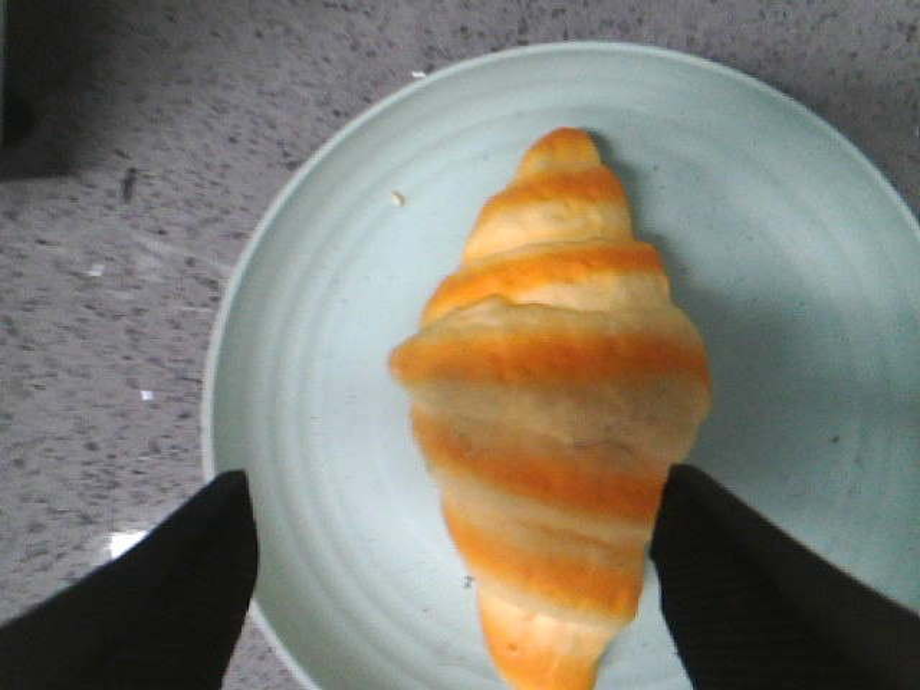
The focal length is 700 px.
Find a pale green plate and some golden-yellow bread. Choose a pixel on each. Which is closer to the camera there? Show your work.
Pale green plate: at (787, 240), depth ≈ 20.7 cm
Golden-yellow bread: at (554, 370), depth ≈ 16.7 cm
Comparison: 16.7 < 20.7
Answer: golden-yellow bread
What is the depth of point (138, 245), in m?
0.233
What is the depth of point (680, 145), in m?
0.208
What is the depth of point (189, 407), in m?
0.227
